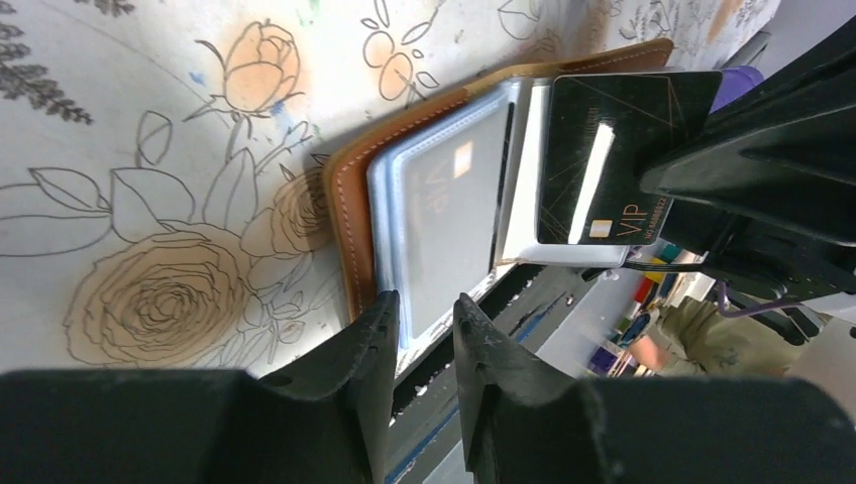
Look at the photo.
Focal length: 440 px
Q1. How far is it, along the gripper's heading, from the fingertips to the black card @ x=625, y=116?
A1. Estimated 0.056 m.

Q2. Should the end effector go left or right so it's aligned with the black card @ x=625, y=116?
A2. Easy: right.

